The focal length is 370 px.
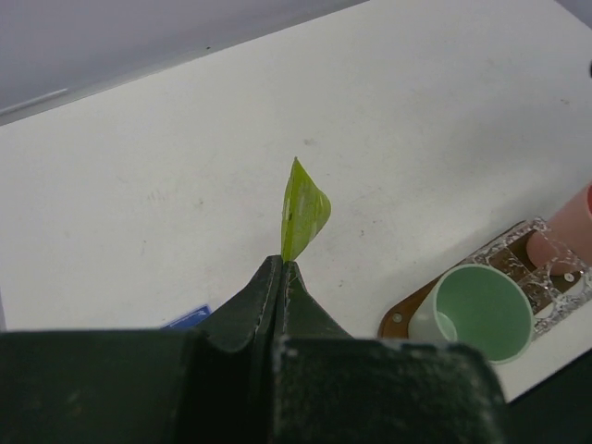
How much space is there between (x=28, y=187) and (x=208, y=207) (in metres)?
0.278

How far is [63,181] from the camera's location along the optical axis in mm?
546

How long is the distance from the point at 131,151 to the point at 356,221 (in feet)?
1.202

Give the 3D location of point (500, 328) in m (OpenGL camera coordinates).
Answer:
(0.201, -0.100, -0.350)

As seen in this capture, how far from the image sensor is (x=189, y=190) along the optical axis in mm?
542

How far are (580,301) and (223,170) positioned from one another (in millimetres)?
473

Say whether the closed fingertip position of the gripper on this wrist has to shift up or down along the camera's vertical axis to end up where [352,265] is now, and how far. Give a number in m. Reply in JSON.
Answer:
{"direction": "down", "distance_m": 0.037}

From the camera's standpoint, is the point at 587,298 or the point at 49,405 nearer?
the point at 49,405

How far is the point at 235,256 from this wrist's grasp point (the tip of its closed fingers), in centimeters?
35.8

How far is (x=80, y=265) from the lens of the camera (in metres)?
0.492

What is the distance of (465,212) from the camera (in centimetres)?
52.9

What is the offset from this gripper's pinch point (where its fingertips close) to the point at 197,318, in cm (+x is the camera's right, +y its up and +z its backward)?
(-10.3, -8.6, -25.6)

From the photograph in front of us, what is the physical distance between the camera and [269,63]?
0.651m

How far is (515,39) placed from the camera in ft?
2.245

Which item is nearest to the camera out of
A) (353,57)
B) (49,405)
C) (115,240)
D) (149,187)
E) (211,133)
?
(49,405)

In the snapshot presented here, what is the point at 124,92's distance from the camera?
2.034ft

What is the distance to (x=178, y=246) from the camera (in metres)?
0.505

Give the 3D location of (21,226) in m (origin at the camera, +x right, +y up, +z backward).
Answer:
(-0.390, 0.000, -0.515)

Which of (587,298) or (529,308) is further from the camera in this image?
(587,298)

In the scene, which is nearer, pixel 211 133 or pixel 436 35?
pixel 211 133

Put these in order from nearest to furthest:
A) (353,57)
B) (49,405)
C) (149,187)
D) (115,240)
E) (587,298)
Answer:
(49,405), (587,298), (115,240), (149,187), (353,57)

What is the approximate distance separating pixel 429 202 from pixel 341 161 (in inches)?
5.71

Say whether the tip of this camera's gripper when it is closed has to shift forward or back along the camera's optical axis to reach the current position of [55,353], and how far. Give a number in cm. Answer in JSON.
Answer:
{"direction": "back", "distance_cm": 11.7}

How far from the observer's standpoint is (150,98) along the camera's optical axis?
61.6cm

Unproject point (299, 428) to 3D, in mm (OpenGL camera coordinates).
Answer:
(0, -16, -29)

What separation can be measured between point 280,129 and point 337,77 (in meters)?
0.151

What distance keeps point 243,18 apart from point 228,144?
0.292m
